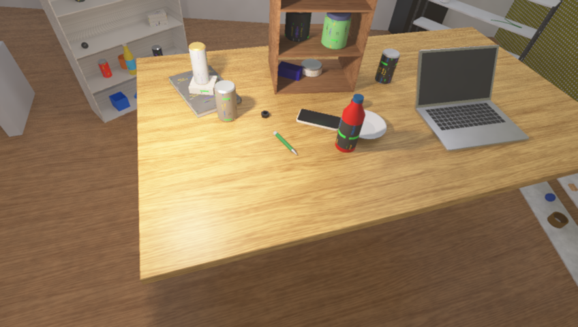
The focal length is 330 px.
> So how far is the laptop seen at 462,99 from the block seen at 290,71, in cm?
65.4
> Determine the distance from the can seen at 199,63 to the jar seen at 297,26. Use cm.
35.3
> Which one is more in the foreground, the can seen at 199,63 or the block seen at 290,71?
can
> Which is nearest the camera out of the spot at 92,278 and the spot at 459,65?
spot at 459,65
